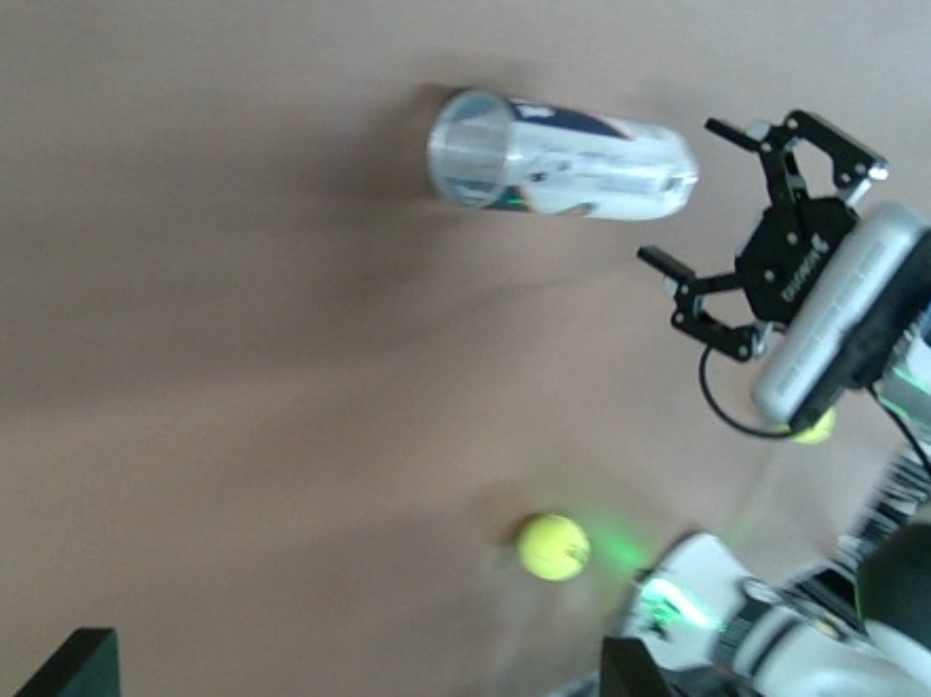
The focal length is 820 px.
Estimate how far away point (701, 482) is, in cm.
107.9
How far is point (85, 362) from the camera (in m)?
0.480
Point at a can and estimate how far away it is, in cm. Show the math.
Pixel: (505, 153)
Edge pixels: (552, 213), (573, 109)
Span in pixels = √((573 - 552)² + (213 - 109)²) = 106 px
True span ≈ 6.9 cm
Depth = focal length · true span / span in pixels = 820 · 6.9 / 106 = 53.4 cm
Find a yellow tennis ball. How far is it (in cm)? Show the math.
Pixel: (554, 543)
Edge pixels: (518, 547), (590, 547)
Span in pixels = 590 - 518 = 72 px
True span ≈ 7.4 cm
Depth = focal length · true span / span in pixels = 820 · 7.4 / 72 = 84.3 cm
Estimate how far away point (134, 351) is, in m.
0.496
